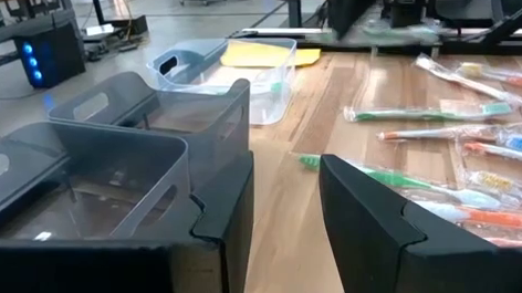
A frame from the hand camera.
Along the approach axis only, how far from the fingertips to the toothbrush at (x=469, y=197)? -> 18.8 centimetres
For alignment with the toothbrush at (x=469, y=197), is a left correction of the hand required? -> no
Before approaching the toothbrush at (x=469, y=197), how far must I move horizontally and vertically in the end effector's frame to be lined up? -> right: 18.9 centimetres; down: 13.1 centimetres
